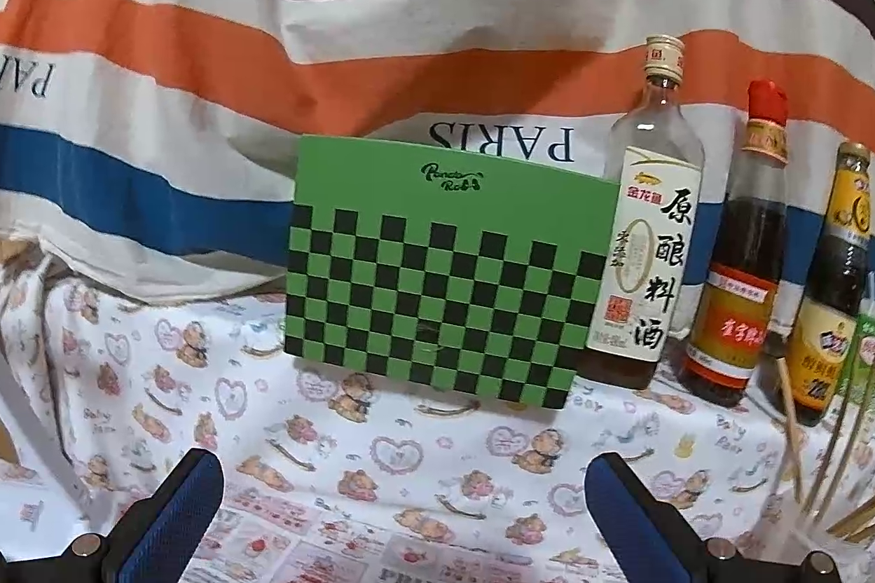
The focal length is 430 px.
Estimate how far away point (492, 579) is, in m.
0.28
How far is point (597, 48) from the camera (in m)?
0.28
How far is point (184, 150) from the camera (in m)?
0.27
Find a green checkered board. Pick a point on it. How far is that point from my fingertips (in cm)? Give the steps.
Where the fingertips would meet: at (399, 440), depth ≈ 13.1 cm
Green checkered board: at (424, 279), depth ≈ 22.9 cm
Ahead = object depth - fingertip depth = 22.9 - 13.1 = 9.8 cm
Right of the fingertips ≈ 1.3 cm
Down from the fingertips ≈ -6.1 cm
Distance = √(ahead² + right² + down²) = √(9.8² + 1.3² + (-6.1)²) = 11.6 cm
